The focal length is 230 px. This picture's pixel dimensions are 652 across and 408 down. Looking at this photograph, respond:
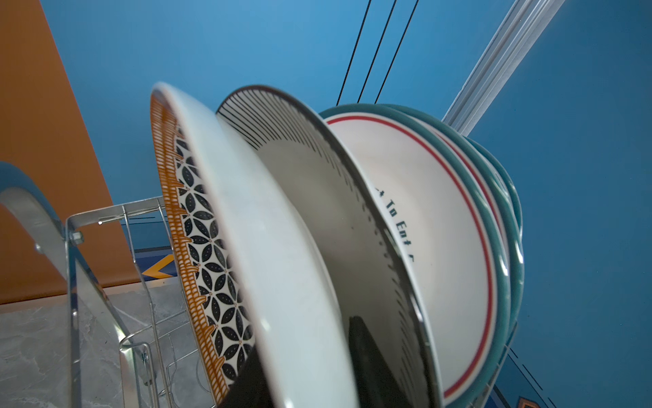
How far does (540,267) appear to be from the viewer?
37.4cm

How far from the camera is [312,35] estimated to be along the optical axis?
0.293m

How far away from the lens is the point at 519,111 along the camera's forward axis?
39.0 centimetres

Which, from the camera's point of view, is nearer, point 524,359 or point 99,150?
point 99,150

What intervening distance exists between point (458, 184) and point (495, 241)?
0.029 metres

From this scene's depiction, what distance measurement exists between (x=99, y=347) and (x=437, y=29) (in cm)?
70.7

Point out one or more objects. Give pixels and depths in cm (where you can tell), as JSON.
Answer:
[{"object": "shiny steel dish rack", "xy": [72, 275], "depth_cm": 15.9}, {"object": "striped plate", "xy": [317, 170]}]

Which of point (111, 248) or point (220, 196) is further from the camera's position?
point (111, 248)

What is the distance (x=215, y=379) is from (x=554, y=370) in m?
0.508

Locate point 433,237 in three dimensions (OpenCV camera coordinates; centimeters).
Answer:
(5.9, 1.8, 11.9)

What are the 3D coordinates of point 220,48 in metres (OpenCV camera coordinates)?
(-0.115, -0.165, 0.268)

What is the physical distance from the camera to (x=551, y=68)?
1.157 ft

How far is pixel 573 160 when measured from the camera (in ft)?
1.101

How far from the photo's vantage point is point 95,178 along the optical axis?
31.2 cm

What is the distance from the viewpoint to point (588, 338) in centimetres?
32.9

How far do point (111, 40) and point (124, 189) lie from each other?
0.188 meters

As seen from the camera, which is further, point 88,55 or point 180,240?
point 88,55

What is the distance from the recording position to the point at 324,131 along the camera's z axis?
71mm
